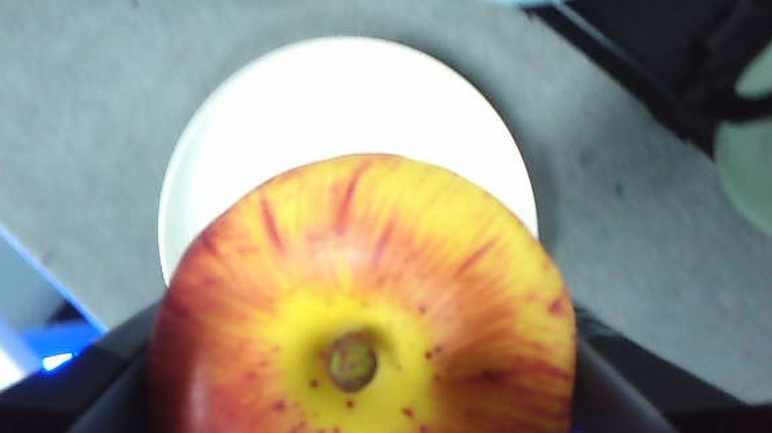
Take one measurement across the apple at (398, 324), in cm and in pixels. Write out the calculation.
Real size ≈ 6.5 cm
Opposite edges: (156, 324), (574, 324)
Size in pixels = 574 − 156 = 418 px
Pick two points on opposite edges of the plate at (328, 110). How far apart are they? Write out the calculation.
Real size ≈ 18.5 cm
Opposite edges: (167, 170), (507, 126)
Size in pixels = √((507 − 167)² + (170 − 126)²) = 343 px
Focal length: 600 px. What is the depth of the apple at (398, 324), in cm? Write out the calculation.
Depth = focal length × real size ÷ size in pixels = 600 × 6.5 ÷ 418 = 9.3 cm
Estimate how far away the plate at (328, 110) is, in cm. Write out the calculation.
Depth = focal length × real size ÷ size in pixels = 600 × 18.5 ÷ 343 = 32.4 cm
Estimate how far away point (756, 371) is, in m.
0.32
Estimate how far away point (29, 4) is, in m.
0.37
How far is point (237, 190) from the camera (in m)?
0.35
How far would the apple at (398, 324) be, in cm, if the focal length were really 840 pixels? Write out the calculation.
Depth = focal length × real size ÷ size in pixels = 840 × 6.5 ÷ 418 = 13.1 cm
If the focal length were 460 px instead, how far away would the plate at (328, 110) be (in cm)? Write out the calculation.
Depth = focal length × real size ÷ size in pixels = 460 × 18.5 ÷ 343 = 24.8 cm
